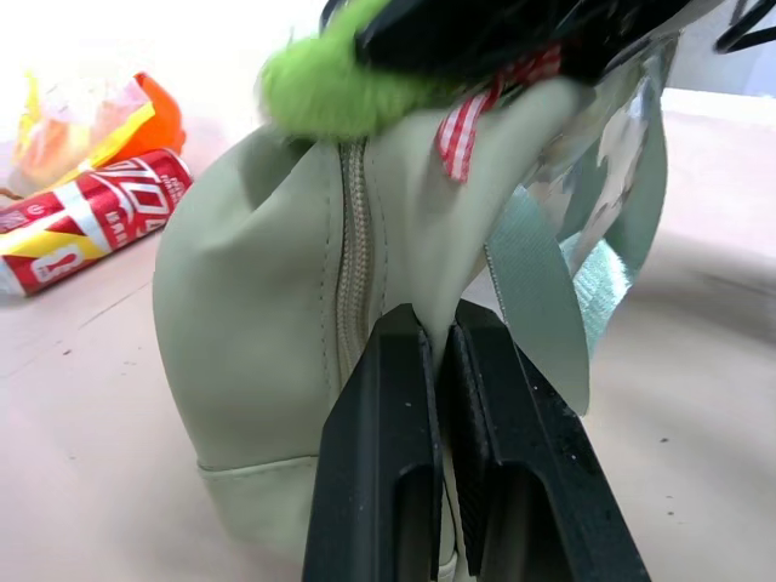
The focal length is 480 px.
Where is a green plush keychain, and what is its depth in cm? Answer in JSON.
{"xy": [320, 90], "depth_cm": 10.0}
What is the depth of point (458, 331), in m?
0.078
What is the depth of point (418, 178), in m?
0.097
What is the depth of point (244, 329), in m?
0.115
